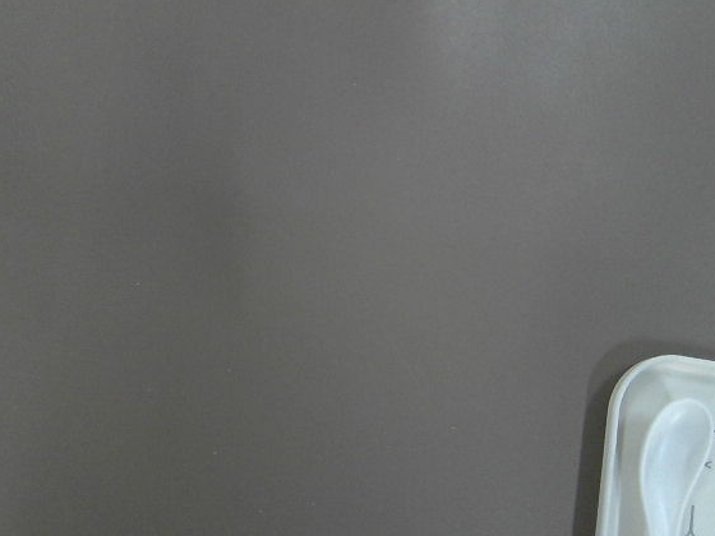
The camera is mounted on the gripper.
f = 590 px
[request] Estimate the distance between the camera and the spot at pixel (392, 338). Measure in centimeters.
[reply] about 30.8 centimeters
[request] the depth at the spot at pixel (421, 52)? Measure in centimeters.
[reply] about 33.0 centimeters
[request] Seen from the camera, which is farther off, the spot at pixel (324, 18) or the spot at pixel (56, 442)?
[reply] the spot at pixel (324, 18)
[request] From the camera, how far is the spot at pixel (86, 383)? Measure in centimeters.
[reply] about 28.2 centimeters
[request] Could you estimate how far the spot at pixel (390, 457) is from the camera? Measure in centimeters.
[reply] about 30.0 centimeters
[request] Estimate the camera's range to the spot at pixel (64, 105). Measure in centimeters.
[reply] about 29.7 centimeters
